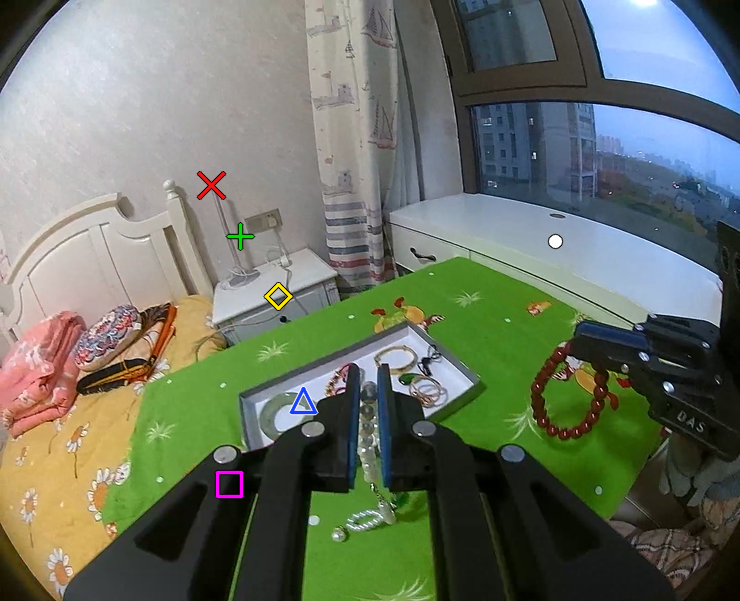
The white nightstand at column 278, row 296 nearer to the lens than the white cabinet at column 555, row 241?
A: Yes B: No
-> B
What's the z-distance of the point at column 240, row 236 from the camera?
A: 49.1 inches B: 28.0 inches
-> A
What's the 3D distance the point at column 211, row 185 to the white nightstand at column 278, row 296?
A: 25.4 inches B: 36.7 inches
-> A
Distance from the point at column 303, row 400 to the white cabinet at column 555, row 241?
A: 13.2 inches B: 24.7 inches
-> B
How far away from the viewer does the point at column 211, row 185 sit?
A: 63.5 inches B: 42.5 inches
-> B
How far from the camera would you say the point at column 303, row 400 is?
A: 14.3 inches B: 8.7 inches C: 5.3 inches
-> A
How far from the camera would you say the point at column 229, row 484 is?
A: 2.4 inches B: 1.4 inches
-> A
